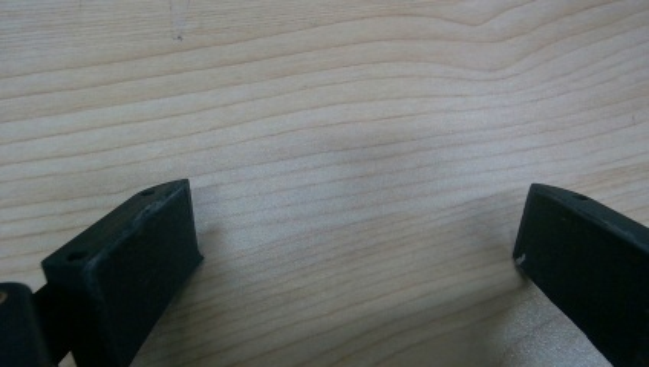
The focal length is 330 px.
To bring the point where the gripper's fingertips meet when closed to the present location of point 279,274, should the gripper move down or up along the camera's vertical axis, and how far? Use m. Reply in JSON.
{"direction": "down", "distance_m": 0.018}

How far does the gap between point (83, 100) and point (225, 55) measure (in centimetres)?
5.3

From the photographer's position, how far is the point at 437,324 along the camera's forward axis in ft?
0.292

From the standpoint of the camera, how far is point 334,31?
134 mm

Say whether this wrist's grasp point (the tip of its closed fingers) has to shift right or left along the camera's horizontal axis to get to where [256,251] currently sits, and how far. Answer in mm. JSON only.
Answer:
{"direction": "left", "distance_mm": 30}

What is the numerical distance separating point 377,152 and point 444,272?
43 mm

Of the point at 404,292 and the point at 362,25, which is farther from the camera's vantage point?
the point at 362,25

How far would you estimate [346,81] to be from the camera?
123 mm

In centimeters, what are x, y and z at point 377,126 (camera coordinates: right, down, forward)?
(1.8, -2.0, 11.5)

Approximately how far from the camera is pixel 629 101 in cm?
12.0

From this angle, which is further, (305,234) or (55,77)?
(55,77)

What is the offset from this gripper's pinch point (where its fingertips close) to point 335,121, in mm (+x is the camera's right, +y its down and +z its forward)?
(-6, -29, 2)

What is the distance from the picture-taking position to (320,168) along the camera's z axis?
0.108 metres

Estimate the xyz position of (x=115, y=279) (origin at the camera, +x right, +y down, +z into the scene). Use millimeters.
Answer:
(-37, 17, 59)

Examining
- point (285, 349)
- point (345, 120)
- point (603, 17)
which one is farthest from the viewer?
point (603, 17)

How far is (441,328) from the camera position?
88 millimetres

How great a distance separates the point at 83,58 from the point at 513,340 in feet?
0.570

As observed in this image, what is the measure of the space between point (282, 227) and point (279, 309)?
0.077ft

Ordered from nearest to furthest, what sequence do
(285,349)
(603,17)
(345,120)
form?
(285,349) < (345,120) < (603,17)

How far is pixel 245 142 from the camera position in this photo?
0.112 m

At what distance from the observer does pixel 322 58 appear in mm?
128

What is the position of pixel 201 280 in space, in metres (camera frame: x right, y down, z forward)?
(-0.035, 0.027, 0.094)

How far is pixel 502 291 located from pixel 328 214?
0.054m

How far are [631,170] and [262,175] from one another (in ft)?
0.396

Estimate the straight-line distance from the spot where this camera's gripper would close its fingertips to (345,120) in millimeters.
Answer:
30

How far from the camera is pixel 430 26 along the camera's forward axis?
135 millimetres
